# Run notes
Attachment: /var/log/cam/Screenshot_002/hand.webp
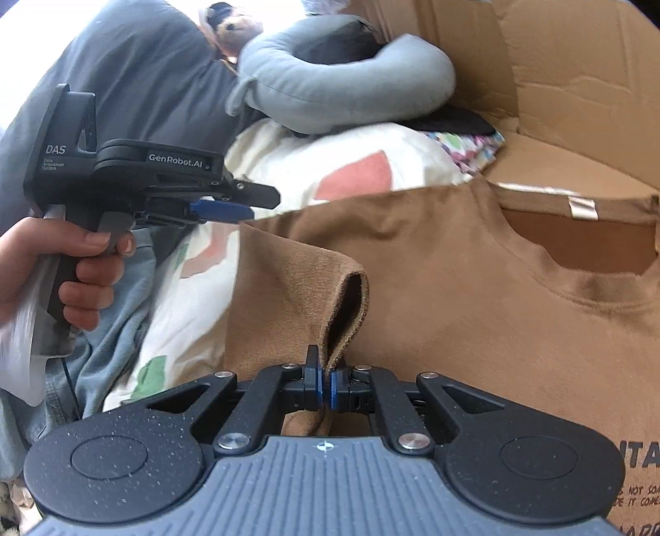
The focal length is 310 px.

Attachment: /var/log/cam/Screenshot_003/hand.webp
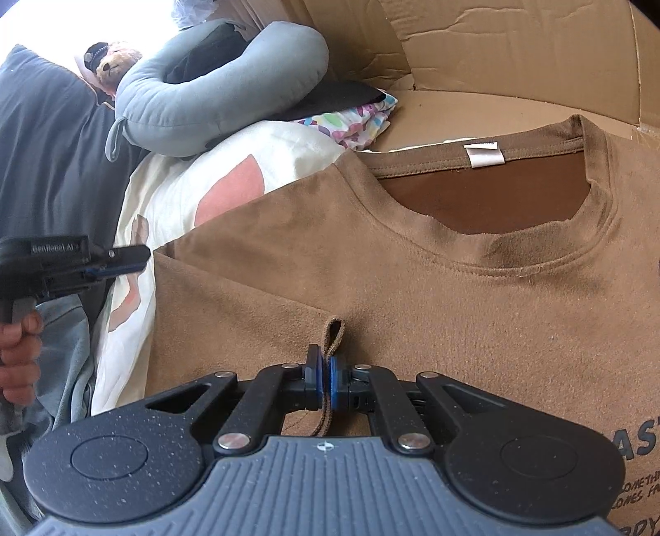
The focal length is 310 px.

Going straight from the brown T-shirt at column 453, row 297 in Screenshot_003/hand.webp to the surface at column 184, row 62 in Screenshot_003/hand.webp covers 16 inches.
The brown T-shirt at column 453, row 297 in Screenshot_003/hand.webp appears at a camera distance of 6 inches.
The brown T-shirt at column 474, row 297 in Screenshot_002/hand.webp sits 7 inches from the camera.
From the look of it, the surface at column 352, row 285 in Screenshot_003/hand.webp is 7 inches from the camera.
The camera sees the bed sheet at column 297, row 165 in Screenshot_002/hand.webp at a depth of 12 inches.
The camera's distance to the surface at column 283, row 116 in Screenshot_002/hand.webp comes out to 13 inches.
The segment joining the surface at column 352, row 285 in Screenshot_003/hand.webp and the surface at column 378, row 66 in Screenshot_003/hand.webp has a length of 14 inches.
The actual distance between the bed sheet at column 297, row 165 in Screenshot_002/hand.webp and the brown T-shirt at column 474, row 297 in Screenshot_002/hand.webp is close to 9 inches.
